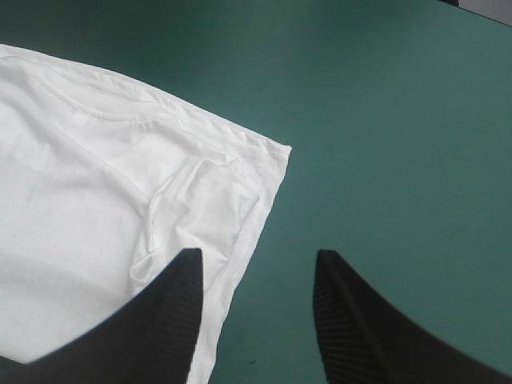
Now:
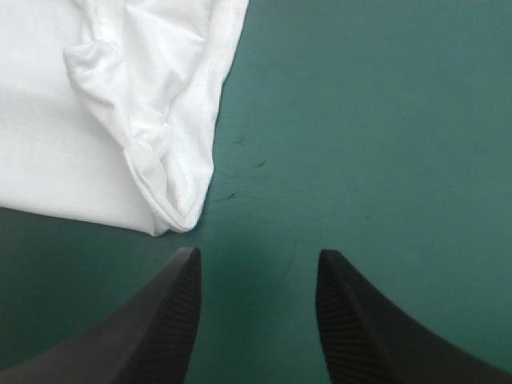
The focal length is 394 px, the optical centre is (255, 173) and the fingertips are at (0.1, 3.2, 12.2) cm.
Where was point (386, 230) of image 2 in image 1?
out of view
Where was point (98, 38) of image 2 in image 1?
[151, 249]
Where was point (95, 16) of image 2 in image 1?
[151, 227]
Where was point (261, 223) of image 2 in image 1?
out of view
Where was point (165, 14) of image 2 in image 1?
[202, 236]
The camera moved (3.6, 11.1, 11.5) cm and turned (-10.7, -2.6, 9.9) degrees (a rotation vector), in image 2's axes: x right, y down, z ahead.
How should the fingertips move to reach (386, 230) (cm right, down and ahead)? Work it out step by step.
In image 1: out of view, so can't triangulate
Depth ≈ 29.0 cm
Right of the camera = (x − centre x) × depth ÷ focal length = (386 − 255) × 29.0 ÷ 394 = 9.6 cm
Down from the camera = (y − centre y) × depth ÷ focal length = (230 − 173) × 29.0 ÷ 394 = 4.2 cm
From the fingertips = (right, down, depth) − fingertips = (9.6, 4.2, 29.0) − (0.1, 3.2, 12.2) = (9.5, 1.0, 16.8) cm
Between the fingers? no
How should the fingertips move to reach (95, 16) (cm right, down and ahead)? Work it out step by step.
In image 1: (151, 227)
Lens distortion: small
With the camera's turn undone = (151, 227) rotated by (10.7, 2.6, -9.9) degrees = (175, 168)
Parallax in y = 168 − 16 = 152 px
Pixels from centre = 168 − 173 = -5 px
Depth = (focal length × move down − pixels from centre × move ahead) ÷ parallax = (394 × 11.1 − (-5) × 11.5) ÷ 152 = (4373.4 − (-57.5)) ÷ 152 = 4430.9 ÷ 152 = 29.2 cm
Right of the camera ≈ -11.7 cm
Down from the camera ≈ -11.5 cm
From the fingertips = (right, down, depth) − fingertips = (-11.7, -11.5, 29.2) − (0.1, 3.2, 12.2) = (-11.8, -14.7, 17.0) cm
Between the fingers? no
